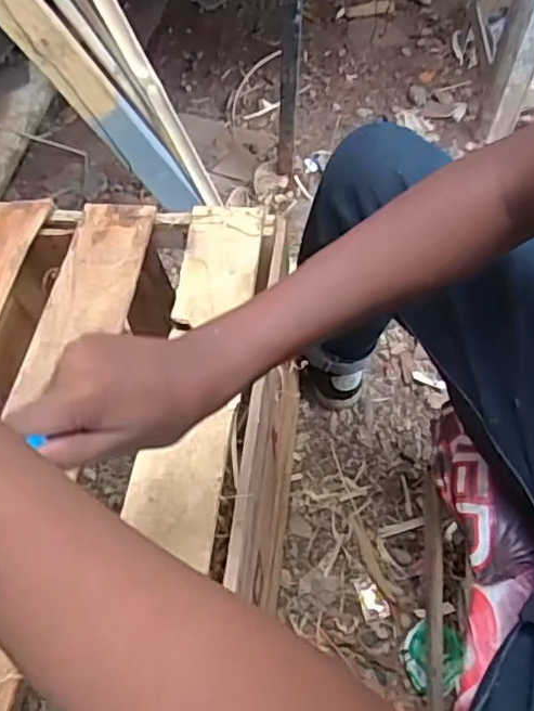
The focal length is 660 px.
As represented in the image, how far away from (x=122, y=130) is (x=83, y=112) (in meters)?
0.062

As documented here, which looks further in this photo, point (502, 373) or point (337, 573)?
point (337, 573)

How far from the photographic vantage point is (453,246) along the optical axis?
432 millimetres

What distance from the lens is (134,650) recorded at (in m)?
0.204

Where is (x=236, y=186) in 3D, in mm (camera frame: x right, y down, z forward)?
(-59, -334, 1280)

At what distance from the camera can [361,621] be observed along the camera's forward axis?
855 mm

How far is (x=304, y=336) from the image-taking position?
1.435ft

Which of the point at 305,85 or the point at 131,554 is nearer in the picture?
the point at 131,554

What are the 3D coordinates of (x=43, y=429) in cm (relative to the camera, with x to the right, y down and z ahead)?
(-12.1, 3.9, 37.4)

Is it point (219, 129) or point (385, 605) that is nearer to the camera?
point (385, 605)

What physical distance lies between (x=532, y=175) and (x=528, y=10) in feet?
2.969

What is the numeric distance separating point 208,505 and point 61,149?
973 millimetres

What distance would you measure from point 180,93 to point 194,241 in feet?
2.770

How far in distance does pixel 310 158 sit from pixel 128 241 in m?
0.652

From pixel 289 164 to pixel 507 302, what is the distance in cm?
76.5

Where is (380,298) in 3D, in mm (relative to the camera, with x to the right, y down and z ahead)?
(78, -39, 441)

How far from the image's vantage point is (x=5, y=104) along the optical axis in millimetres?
1301

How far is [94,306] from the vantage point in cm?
69.1

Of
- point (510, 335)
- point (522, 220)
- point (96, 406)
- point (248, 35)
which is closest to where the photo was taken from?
point (96, 406)

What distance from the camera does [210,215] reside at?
748 millimetres

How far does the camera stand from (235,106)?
1404mm

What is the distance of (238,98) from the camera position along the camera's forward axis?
1.410 meters

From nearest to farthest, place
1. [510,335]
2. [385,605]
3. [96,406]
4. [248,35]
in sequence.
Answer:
[96,406]
[510,335]
[385,605]
[248,35]
